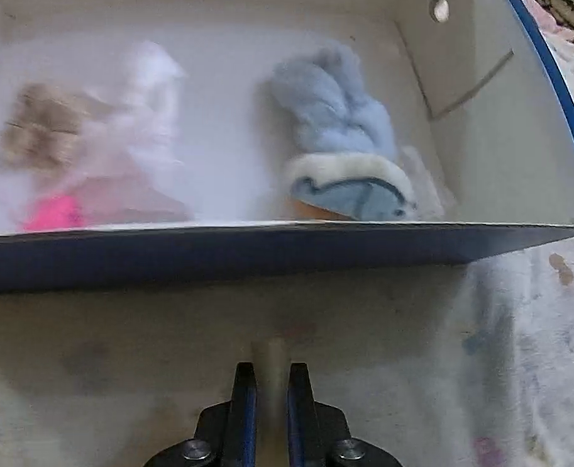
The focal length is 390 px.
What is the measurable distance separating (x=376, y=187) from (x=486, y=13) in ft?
0.512

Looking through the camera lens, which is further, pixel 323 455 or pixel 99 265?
pixel 99 265

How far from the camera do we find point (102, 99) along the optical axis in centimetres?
18.3

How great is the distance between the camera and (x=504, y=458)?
175 mm

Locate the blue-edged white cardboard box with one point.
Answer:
(212,253)

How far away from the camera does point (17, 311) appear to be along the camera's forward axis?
0.161 meters

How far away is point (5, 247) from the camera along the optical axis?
3.26 inches

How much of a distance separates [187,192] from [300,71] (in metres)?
0.099

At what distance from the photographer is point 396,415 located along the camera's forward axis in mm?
184

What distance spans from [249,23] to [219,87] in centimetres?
7.0

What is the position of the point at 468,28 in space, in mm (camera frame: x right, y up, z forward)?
(129, 149, 227)

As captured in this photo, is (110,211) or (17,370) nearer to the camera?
(17,370)

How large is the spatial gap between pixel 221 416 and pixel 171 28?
260 millimetres

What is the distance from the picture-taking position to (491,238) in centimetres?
14.2

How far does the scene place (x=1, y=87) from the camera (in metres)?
0.203

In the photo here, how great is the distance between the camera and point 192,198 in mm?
212

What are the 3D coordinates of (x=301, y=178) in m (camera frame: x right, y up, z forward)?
(0.007, 0.028, 0.197)

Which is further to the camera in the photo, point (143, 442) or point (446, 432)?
point (446, 432)
